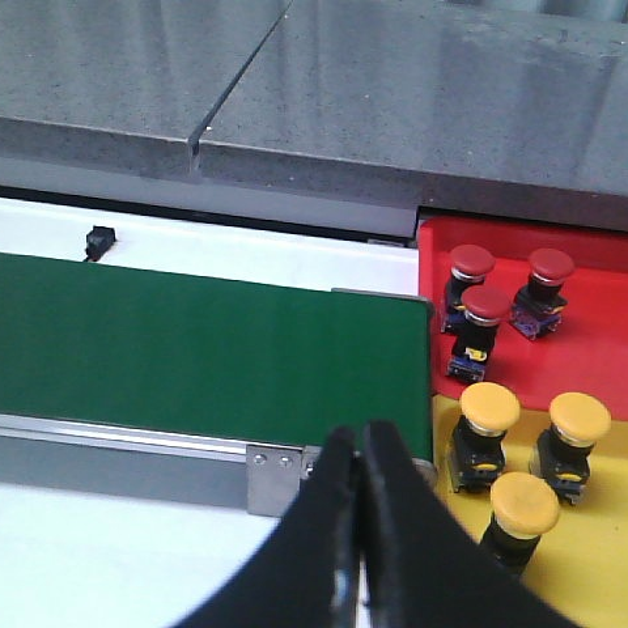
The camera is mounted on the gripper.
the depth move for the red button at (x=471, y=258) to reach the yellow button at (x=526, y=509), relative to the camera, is closer
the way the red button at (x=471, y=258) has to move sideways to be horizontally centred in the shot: left.
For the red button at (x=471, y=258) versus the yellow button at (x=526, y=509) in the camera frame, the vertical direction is up.
